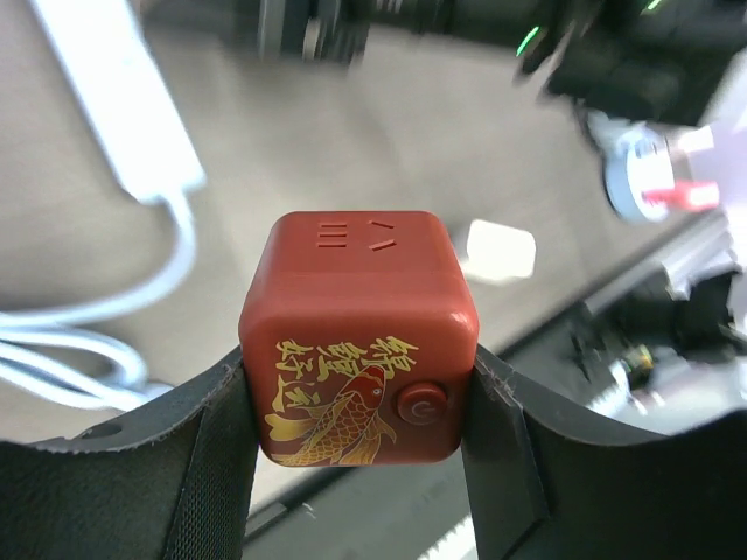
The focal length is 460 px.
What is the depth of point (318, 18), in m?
0.23
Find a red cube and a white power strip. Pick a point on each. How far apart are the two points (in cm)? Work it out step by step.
Red cube: pixel (360, 326), depth ≈ 10.1 cm
White power strip: pixel (117, 99), depth ≈ 26.4 cm
Offset across the image ≈ 18.7 cm
Depth offset = 26.4 − 10.1 = 16.3 cm
Distance = √(offset across the image² + depth offset²) = √(18.7² + 16.3²) = 24.8 cm
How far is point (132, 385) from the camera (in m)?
0.27
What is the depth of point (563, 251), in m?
0.49
